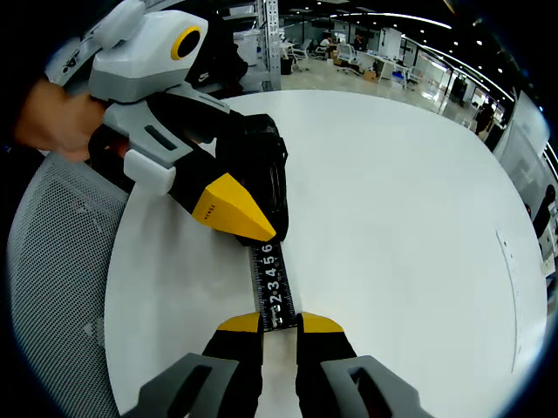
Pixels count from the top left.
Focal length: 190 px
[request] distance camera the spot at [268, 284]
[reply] 11.8 centimeters
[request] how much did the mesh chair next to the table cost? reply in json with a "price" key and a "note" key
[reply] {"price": null, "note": "can't tell the chair's price from a photo"}
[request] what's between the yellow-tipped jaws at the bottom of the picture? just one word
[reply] ruler
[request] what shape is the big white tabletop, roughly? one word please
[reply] round
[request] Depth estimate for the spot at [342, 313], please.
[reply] 12.0 centimeters
